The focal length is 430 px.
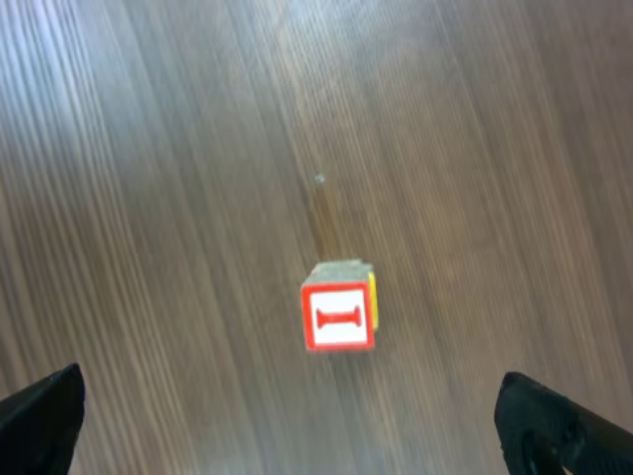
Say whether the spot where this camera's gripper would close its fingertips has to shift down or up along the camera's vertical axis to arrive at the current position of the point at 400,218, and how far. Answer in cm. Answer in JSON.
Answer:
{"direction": "up", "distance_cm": 4.6}

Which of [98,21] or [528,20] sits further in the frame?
[98,21]

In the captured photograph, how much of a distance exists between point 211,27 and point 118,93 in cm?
7.7

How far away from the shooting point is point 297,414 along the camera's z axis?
0.28 metres

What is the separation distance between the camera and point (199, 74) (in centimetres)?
27.4

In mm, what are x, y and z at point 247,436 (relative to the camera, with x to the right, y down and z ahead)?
(-48, 136, 290)

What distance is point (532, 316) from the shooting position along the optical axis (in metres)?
0.27

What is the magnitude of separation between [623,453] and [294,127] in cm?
23.6

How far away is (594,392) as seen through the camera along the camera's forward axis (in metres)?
0.27

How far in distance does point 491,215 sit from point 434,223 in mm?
33

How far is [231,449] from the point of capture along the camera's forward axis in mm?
292

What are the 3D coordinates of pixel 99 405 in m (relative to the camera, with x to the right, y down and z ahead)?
(-0.158, 0.122, 0.300)

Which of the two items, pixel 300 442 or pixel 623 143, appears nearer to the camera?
pixel 623 143

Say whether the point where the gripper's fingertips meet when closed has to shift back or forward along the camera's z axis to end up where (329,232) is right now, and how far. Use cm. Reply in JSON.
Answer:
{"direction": "forward", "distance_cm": 17.8}

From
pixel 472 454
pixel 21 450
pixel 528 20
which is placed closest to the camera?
pixel 21 450

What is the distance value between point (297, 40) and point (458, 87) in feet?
0.34

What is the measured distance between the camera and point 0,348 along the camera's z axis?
305mm

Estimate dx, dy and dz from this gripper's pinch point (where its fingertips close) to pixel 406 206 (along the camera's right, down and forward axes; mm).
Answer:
(61, -54, 173)

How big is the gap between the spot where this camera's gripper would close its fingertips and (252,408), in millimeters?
213

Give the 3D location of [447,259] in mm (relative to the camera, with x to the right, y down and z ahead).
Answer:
(80, 13, 267)

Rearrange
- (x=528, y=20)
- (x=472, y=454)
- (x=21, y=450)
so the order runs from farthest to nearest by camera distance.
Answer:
(x=472, y=454) > (x=528, y=20) > (x=21, y=450)

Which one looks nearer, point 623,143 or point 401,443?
point 623,143

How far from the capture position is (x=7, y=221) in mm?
296

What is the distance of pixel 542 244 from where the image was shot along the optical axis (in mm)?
262

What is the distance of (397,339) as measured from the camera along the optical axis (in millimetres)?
274

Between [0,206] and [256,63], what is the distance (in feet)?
0.70

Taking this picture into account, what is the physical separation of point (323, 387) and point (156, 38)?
25.4cm
